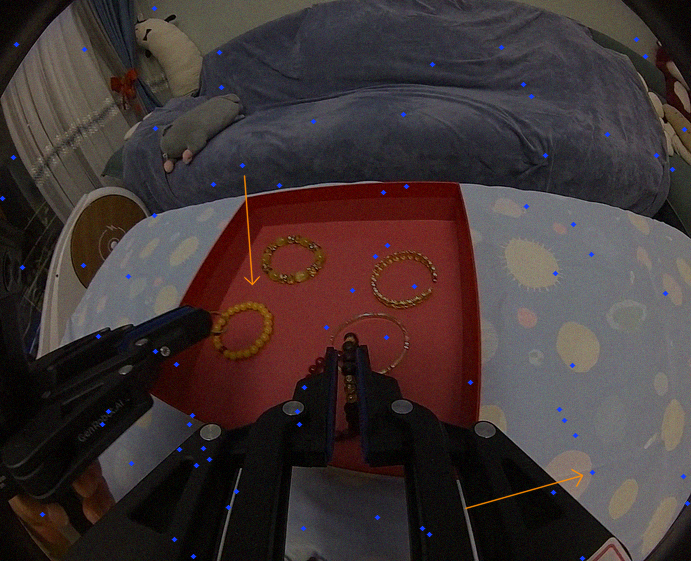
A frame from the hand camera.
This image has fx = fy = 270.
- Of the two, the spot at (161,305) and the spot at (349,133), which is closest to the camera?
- the spot at (161,305)
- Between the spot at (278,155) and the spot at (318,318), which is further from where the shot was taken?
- the spot at (278,155)
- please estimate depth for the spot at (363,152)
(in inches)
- 26.1 in
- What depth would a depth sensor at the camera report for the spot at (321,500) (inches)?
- 5.5 in
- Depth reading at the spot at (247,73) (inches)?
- 37.7 in
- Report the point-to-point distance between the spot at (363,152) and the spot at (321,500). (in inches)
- 29.2 in
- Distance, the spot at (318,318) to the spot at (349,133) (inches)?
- 24.6 in
